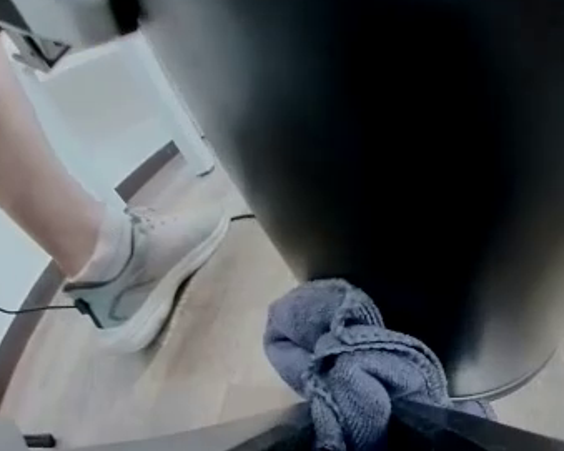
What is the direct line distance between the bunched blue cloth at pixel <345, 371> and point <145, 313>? approximately 311 millimetres
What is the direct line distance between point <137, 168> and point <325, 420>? approximately 1451 millimetres
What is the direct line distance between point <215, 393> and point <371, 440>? approximately 224 millimetres
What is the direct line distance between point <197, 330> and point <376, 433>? approximately 295 millimetres
